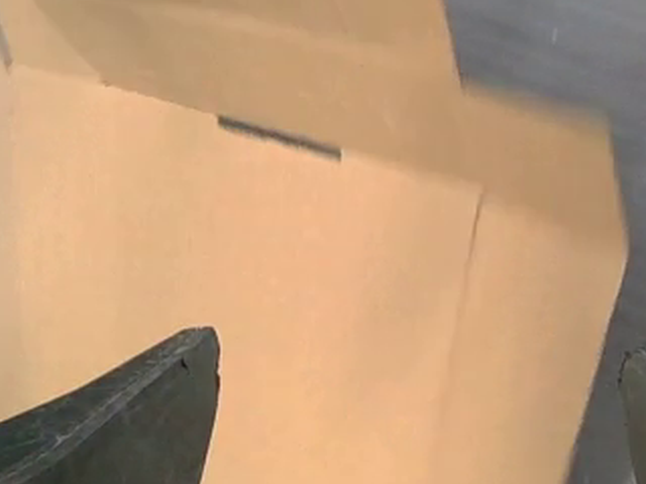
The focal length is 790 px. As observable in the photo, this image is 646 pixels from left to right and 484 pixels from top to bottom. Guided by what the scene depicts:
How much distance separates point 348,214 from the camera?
31.4 centimetres

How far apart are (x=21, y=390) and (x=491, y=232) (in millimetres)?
306

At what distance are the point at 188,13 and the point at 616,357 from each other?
0.830 feet

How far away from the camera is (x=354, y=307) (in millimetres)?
324

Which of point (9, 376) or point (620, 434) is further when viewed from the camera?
point (9, 376)

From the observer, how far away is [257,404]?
1.198 feet

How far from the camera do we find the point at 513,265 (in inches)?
10.85

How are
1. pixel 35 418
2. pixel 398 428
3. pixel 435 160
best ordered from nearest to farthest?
pixel 35 418 → pixel 435 160 → pixel 398 428

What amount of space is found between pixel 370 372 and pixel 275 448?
71mm

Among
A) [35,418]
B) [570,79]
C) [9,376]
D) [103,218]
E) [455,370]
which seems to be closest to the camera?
[35,418]

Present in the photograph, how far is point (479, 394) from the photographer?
11.67 inches

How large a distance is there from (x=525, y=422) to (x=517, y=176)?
9.2 centimetres

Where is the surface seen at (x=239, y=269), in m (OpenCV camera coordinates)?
(-0.035, 0.012, 0.351)

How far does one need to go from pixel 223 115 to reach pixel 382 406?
0.136 meters

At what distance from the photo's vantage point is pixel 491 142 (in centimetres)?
25.2

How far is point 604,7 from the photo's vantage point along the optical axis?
42.4 centimetres

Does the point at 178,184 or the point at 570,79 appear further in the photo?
the point at 570,79

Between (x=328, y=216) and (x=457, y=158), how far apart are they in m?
0.069

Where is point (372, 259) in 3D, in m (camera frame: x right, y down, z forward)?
(0.020, 0.007, 0.313)

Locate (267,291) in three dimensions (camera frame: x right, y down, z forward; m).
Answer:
(-0.023, 0.021, 0.346)

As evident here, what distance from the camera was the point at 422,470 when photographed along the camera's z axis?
326 mm

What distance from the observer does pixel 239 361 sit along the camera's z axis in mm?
364

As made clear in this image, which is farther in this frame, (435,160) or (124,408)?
(435,160)
